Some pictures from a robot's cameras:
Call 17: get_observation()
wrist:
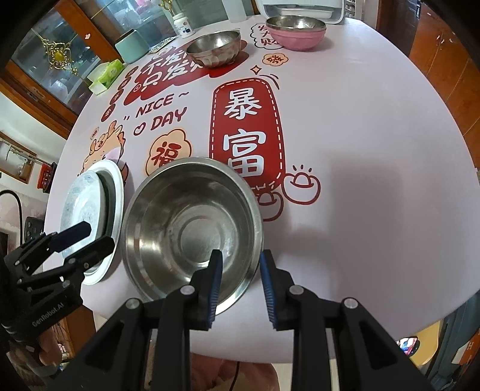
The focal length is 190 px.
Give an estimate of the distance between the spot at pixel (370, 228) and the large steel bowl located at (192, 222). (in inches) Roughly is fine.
8
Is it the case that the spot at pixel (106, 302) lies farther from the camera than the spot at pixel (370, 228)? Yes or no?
yes
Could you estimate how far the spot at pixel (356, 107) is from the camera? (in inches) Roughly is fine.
8
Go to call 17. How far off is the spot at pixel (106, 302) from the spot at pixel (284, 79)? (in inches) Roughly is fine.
18
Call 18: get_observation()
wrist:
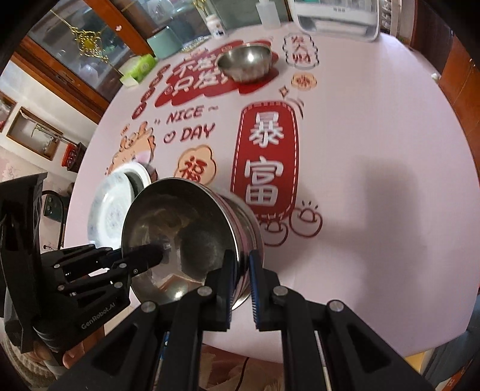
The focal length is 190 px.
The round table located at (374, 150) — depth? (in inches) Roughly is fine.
8
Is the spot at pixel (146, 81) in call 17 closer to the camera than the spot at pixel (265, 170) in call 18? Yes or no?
no
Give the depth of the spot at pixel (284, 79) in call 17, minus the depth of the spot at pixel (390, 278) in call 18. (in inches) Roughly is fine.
3
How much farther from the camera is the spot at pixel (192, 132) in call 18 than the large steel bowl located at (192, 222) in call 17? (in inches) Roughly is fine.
4
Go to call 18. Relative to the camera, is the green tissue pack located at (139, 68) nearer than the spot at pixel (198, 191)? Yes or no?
no
